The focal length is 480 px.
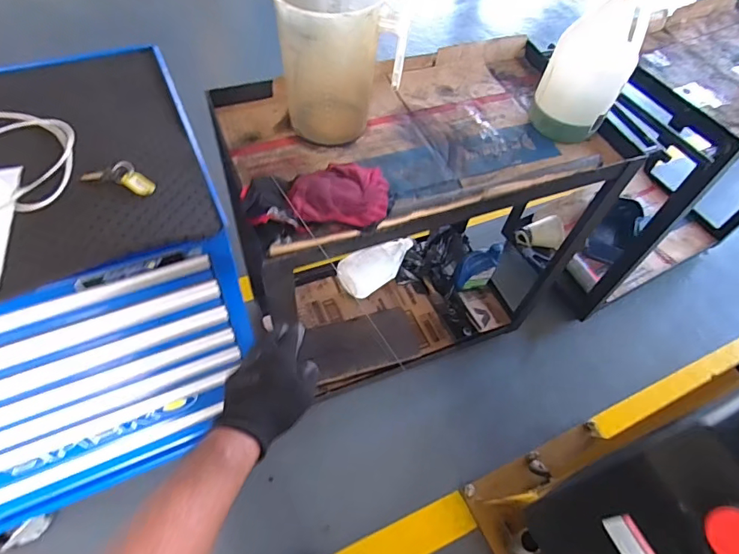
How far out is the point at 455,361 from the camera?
5.153 ft

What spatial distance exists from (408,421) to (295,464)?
37.3 centimetres

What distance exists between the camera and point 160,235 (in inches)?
23.95

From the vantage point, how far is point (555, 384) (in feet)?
5.084

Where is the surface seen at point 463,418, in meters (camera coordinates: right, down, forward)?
(0.298, 0.449, 1.507)

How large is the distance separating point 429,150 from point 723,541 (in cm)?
80.1

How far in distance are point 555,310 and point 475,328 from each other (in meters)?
0.345

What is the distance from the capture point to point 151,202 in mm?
636

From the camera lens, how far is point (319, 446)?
4.771 feet

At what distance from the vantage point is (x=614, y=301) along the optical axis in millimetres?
1763

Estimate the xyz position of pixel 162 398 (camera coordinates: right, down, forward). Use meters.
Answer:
(-0.432, 0.253, 0.992)

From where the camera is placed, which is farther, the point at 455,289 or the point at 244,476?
the point at 455,289

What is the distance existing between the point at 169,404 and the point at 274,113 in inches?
26.31

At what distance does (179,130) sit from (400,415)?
3.603 ft

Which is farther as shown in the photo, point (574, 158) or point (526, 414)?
point (526, 414)

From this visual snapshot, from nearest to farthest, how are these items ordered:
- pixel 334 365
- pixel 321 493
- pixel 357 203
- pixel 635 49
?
pixel 357 203 < pixel 635 49 < pixel 321 493 < pixel 334 365

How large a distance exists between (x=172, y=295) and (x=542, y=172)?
0.731 meters

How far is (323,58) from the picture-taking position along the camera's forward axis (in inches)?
32.62

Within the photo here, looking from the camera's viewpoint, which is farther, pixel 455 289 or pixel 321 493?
pixel 455 289

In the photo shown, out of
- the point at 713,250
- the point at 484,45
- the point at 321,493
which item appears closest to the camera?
the point at 484,45

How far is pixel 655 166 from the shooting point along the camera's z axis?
2.205 meters

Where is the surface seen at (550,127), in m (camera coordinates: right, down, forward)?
(0.394, -0.326, 1.034)

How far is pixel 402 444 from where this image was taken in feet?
4.887
